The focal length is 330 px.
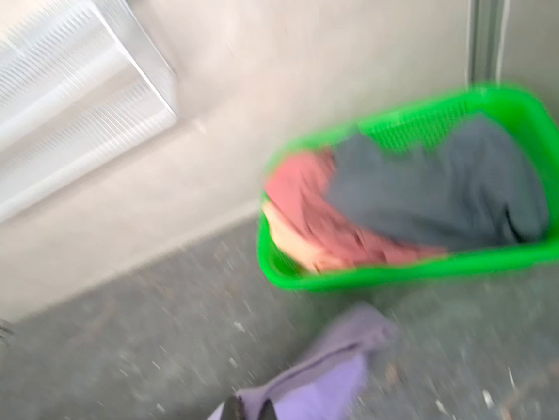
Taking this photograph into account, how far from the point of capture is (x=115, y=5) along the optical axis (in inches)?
14.27

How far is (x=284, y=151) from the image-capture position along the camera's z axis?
2.018 feet

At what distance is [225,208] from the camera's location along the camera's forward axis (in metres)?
0.68

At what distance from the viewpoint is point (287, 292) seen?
53.1 centimetres

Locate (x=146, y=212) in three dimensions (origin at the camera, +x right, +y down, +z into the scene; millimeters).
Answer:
(-274, 6, 645)

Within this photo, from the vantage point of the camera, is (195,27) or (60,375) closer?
(195,27)

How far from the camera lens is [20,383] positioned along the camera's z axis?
630 mm

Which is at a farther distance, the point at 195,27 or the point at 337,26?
the point at 337,26

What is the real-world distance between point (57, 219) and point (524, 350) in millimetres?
761

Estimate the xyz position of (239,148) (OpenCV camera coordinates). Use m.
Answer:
(-0.076, -0.102, 0.589)

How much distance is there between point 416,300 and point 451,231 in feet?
0.33

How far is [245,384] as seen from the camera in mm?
465

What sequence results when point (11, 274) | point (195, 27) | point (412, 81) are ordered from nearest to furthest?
point (195, 27)
point (412, 81)
point (11, 274)

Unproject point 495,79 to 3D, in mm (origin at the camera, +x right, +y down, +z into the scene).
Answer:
(345, -195, 570)

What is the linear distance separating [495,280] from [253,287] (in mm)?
345

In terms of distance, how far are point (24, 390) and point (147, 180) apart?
0.49 meters

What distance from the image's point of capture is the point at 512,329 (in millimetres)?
396

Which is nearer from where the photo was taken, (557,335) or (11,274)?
(557,335)

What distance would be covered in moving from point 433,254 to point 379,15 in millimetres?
325

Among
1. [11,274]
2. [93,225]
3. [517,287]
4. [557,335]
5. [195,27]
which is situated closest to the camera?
[557,335]

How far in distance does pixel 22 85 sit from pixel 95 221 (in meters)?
0.29

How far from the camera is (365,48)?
0.52 m

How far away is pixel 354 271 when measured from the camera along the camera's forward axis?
0.40m
